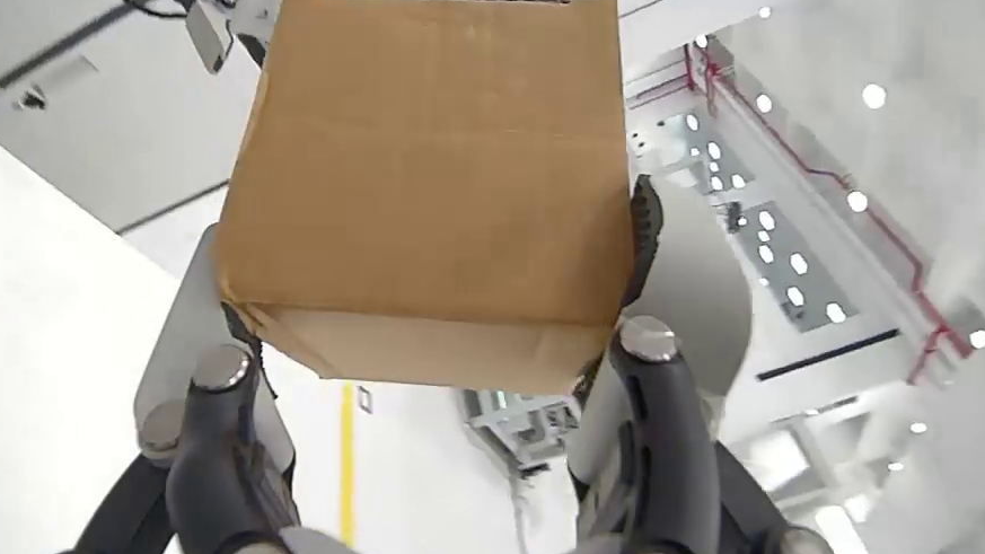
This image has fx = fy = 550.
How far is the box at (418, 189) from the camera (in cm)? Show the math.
Actual size ~ 7.8 cm
Opposite edges: (231, 183), (628, 196)
Apparent size = sqrt((628 - 231)**2 + (196 - 183)**2) = 397 px
Depth = focal length * actual size / apparent size = 550 * 7.8 / 397 = 10.8 cm
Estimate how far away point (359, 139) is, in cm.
11.3
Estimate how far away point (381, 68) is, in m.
0.12
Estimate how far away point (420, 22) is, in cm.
12.7
